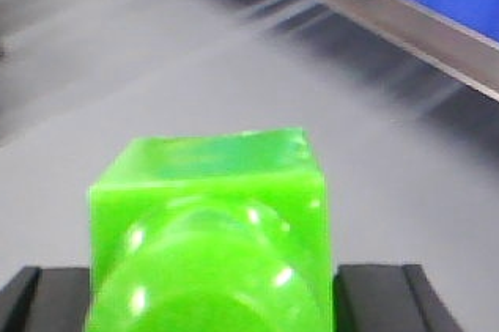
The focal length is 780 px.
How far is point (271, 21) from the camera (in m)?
2.14
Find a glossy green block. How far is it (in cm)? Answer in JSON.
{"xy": [213, 210], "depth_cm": 10.2}
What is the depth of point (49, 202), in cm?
164.7
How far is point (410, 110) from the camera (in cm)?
182.4
